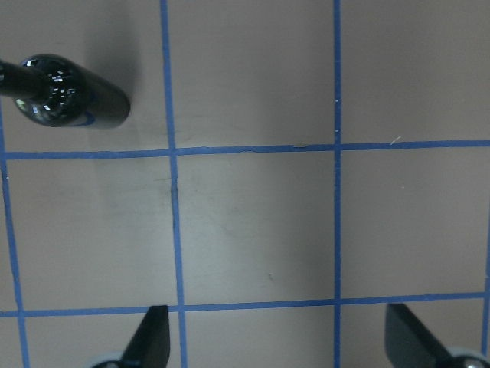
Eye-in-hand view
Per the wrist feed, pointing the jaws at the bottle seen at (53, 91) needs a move up.
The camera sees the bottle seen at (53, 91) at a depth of 328 millimeters.
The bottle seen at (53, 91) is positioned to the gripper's left.
